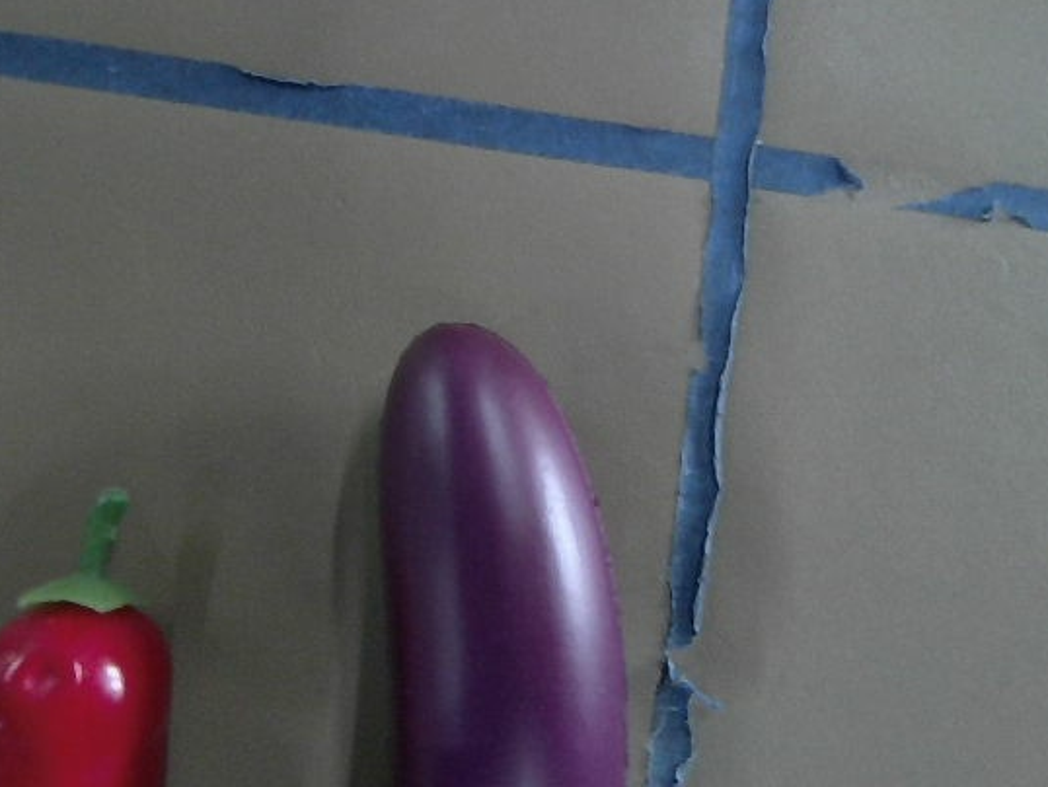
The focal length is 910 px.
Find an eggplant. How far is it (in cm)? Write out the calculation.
Pixel: (503, 597)
Endpoints: (385, 563), (607, 550)
Apparent size = √((607 - 385)² + (563 - 550)²) = 222 px
Real size ≈ 4.1 cm
Depth = focal length · real size / apparent size = 910 · 4.1 / 222 = 16.8 cm
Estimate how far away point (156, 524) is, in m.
0.184
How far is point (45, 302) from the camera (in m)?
0.187
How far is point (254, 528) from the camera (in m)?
0.185
